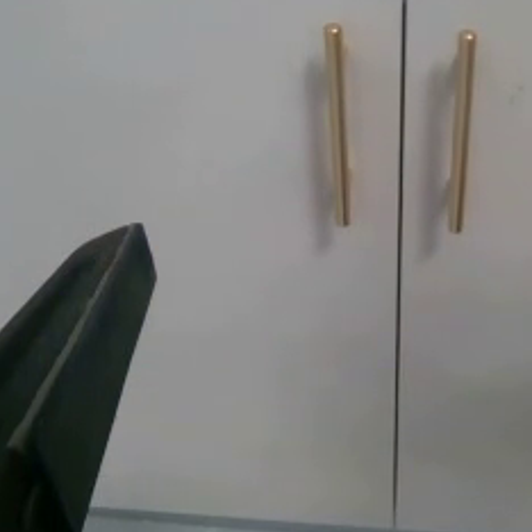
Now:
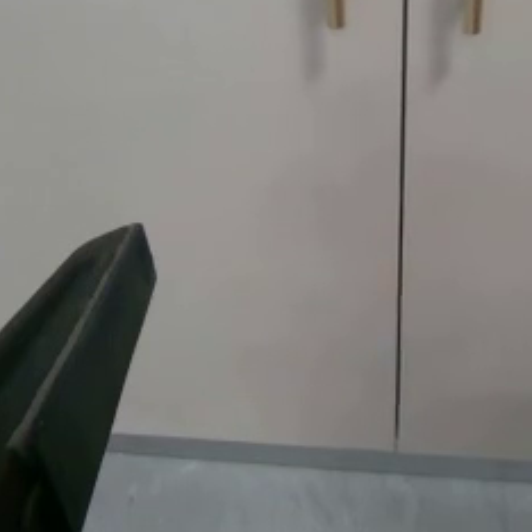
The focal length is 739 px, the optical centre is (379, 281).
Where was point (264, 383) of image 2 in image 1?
[278, 474]
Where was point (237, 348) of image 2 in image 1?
[255, 448]
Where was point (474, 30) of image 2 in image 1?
[457, 229]
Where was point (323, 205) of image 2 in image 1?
[331, 343]
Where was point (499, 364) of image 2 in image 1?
[483, 463]
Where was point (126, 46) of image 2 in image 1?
[164, 226]
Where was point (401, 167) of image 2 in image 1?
[397, 315]
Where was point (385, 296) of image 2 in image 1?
[384, 411]
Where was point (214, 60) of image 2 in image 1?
[239, 237]
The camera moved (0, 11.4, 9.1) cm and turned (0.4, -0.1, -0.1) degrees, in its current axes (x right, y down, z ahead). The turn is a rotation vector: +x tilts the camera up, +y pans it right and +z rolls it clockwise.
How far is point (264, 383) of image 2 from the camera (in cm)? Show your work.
In image 1: (278, 474)
Lens distortion: small
Corrected for the turn = (278, 474) rotated by (-0.4, 0.1, 0.1) degrees = (279, 479)
Shift in y = 479 − 383 = 96 px
Pixels from centre = 479 − 281 = 198 px
Depth = (focal length × move down − pixels from centre × move ahead) ÷ shift = (739 × 11.4 − 198 × 9.1) ÷ 96 = (8424.6 − 1801.8) ÷ 96 = 6622.8 ÷ 96 = 69.0 cm
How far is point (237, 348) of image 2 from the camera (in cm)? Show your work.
In image 1: (255, 448)
Lens distortion: small
Corrected for the turn = (255, 448) rotated by (-0.4, 0.1, 0.1) degrees = (256, 453)
Shift in y = 453 − 348 = 105 px
Pixels from centre = 453 − 281 = 172 px
Depth = (focal length × move down − pixels from centre × move ahead) ÷ shift = (739 × 11.4 − 172 × 9.1) ÷ 105 = (8424.6 − 1565.2) ÷ 105 = 6859.4 ÷ 105 = 65.3 cm
